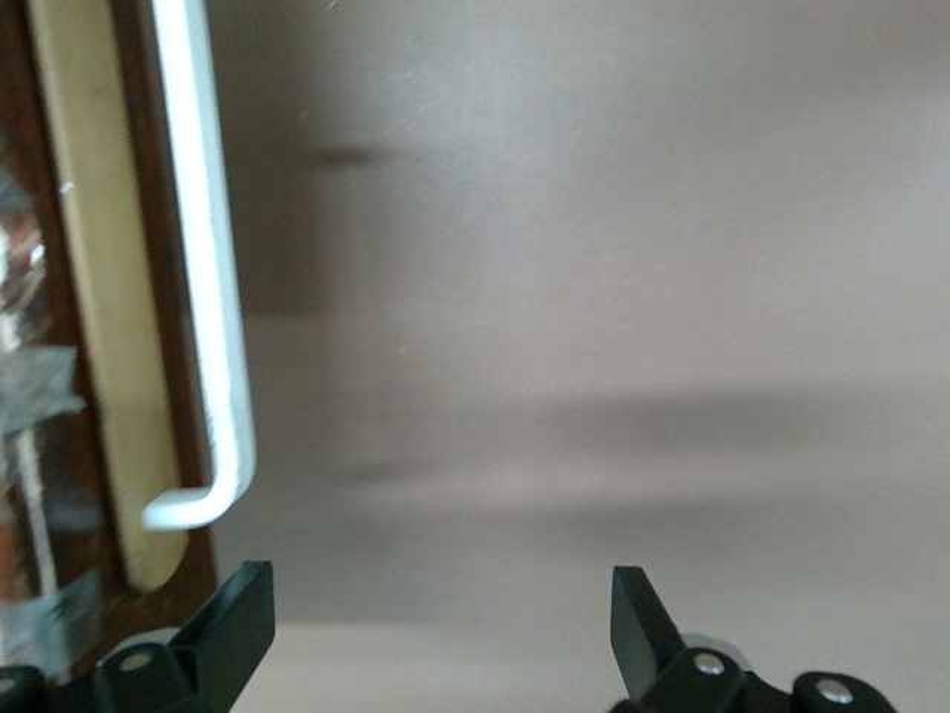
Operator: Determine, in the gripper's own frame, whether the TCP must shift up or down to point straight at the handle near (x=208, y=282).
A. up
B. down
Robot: A
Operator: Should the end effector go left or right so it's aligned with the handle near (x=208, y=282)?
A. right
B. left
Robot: B
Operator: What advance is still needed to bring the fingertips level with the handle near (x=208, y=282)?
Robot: 0.5cm
